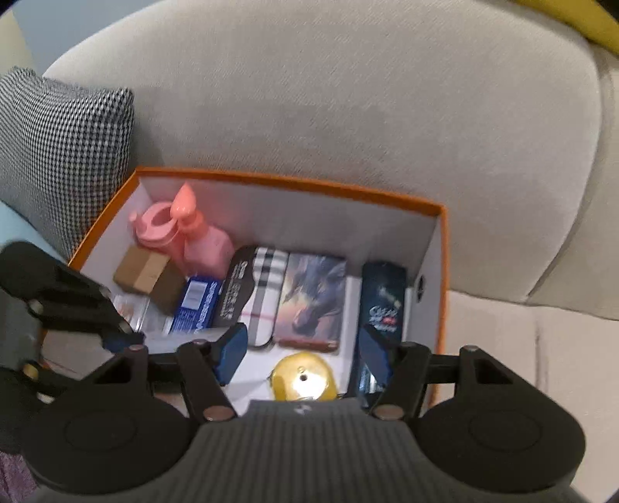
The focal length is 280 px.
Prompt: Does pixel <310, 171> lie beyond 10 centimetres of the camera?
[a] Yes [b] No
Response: a

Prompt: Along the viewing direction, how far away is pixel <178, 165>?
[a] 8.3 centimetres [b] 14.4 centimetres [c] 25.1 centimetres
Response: c

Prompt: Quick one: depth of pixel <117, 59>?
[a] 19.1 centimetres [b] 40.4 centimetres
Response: a

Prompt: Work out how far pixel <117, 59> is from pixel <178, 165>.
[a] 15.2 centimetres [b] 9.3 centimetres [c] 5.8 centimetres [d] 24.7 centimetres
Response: a

